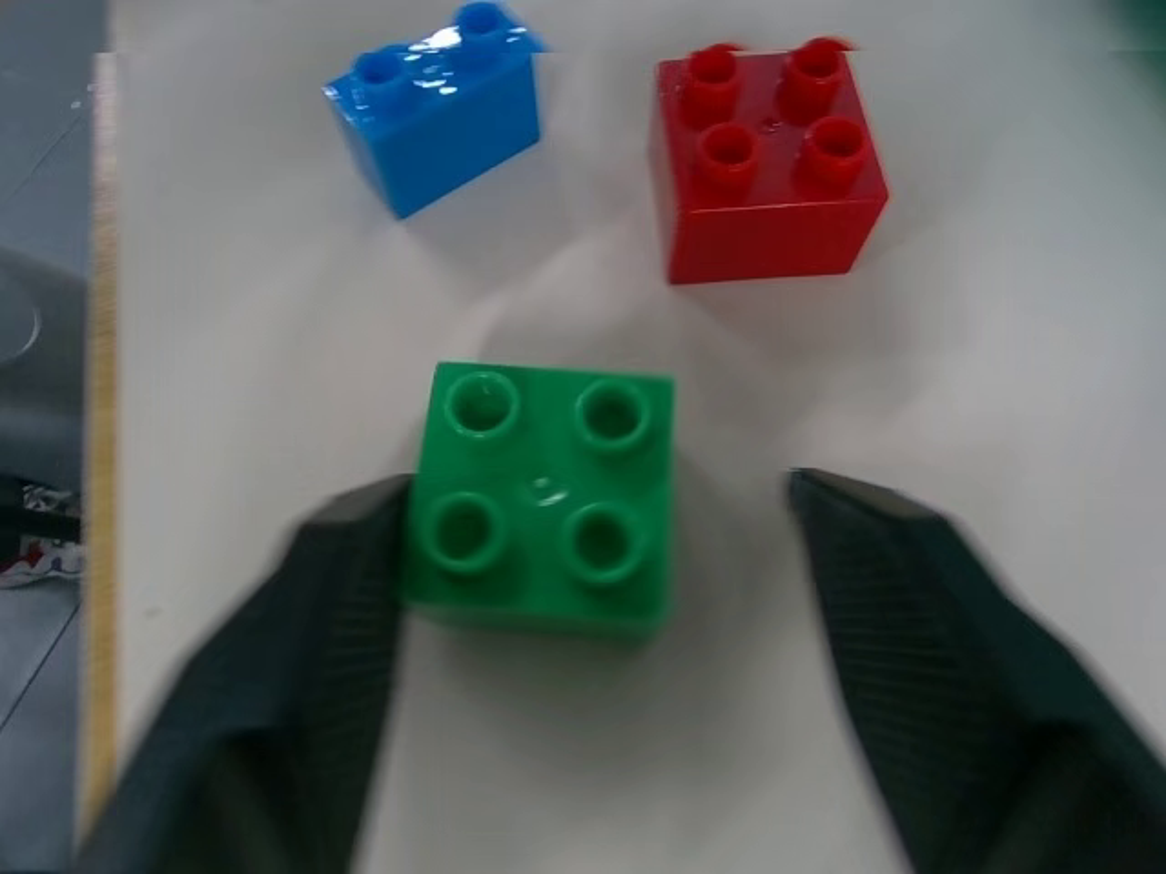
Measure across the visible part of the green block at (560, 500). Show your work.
True size ≈ 3.2 cm
Edges: (412, 490), (670, 509)
Size in the image = sqrt((670 - 412)^2 + (509 - 490)^2) = 259 px
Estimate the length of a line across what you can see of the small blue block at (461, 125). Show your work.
True size ≈ 2.5 cm
Edges: (414, 44), (487, 170)
Size in the image = sqrt((487 - 414)^2 + (170 - 44)^2) = 146 px
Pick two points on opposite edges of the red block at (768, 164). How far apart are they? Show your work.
True size ≈ 3.6 cm
Edges: (762, 56), (776, 276)
Size in the image = sqrt((776 - 762)^2 + (276 - 56)^2) = 220 px
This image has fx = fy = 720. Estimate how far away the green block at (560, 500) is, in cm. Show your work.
Depth = focal length * true size / size in the image = 720 * 3.2 / 259 = 8.9 cm
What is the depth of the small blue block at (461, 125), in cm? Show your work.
Depth = focal length * true size / size in the image = 720 * 2.5 / 146 = 12.3 cm
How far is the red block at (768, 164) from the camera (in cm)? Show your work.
Depth = focal length * true size / size in the image = 720 * 3.6 / 220 = 11.8 cm
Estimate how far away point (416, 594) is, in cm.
8.5
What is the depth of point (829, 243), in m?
0.117
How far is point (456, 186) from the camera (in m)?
0.137
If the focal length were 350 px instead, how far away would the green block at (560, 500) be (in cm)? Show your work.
Depth = focal length * true size / size in the image = 350 * 3.2 / 259 = 4.3 cm
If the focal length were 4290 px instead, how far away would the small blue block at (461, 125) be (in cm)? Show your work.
Depth = focal length * true size / size in the image = 4290 * 2.5 / 146 = 73.5 cm
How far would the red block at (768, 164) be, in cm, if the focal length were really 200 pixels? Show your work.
Depth = focal length * true size / size in the image = 200 * 3.6 / 220 = 3.3 cm
